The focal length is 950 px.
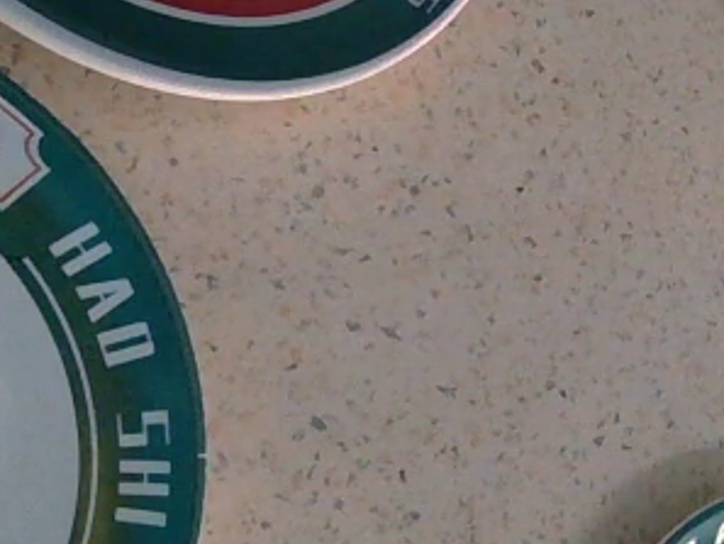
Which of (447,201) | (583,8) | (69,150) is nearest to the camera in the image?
(69,150)

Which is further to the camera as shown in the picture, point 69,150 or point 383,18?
point 383,18

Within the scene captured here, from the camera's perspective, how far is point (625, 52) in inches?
11.67

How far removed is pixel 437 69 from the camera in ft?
0.854

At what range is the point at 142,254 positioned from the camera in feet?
0.645

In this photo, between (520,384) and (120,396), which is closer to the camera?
(120,396)

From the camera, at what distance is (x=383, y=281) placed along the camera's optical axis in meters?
0.249

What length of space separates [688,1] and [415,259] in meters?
0.140

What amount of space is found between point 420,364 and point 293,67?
0.278 ft

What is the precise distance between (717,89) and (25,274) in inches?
9.22

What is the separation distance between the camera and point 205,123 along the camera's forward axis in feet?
0.740

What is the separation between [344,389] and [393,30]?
0.089 m

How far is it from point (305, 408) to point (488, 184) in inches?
3.27

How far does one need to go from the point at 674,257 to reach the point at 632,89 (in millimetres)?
55

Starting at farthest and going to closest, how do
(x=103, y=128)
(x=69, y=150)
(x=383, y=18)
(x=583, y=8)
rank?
(x=583, y=8), (x=383, y=18), (x=103, y=128), (x=69, y=150)

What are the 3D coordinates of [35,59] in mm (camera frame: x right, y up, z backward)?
(-70, 45, -207)

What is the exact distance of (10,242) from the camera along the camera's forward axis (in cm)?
19.3

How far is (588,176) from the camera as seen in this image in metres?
0.287

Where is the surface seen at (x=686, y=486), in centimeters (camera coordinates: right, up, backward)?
(10.6, -7.0, -30.4)

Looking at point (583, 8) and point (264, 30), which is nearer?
point (264, 30)

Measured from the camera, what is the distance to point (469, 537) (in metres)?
0.259

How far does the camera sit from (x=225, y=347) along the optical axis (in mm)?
225

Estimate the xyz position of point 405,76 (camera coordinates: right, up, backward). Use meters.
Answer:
(0.012, 0.051, -0.255)
